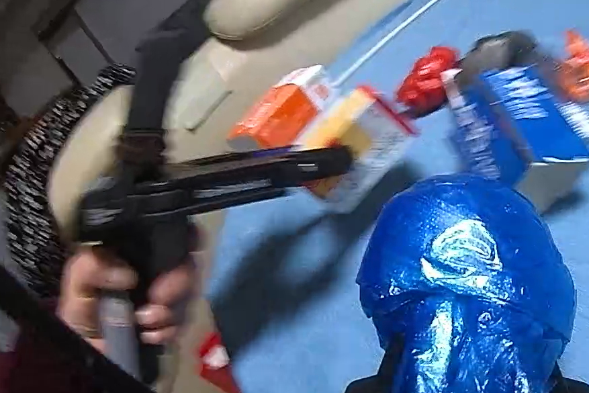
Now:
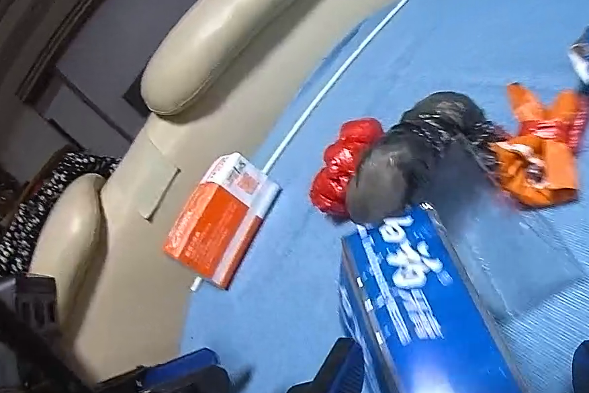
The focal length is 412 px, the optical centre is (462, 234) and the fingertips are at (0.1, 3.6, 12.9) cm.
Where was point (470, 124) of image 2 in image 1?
[535, 50]
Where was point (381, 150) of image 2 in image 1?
[487, 43]
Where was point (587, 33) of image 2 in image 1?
out of view
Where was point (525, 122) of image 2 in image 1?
[573, 53]
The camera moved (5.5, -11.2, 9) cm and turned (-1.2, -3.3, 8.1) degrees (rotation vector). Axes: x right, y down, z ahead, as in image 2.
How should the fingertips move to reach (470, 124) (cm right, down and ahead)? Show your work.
In image 1: (535, 50)
Lens distortion: too large to triangulate
Depth ≈ 23.0 cm
Right of the camera ≈ 0.4 cm
Down from the camera ≈ -6.3 cm
From the fingertips = (right, down, depth) - fingertips = (0.4, -6.3, 23.0) - (0.1, 3.6, 12.9) = (0.3, -9.9, 10.1) cm
Between the fingers? no
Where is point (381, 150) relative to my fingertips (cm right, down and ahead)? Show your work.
In image 1: (487, 43)
Lens distortion: too large to triangulate
Depth ≈ 21.1 cm
Right of the camera ≈ -4.3 cm
Down from the camera ≈ -4.4 cm
From the fingertips = (right, down, depth) - fingertips = (-4.3, -4.4, 21.1) - (0.1, 3.6, 12.9) = (-4.4, -8.0, 8.2) cm
Between the fingers? no
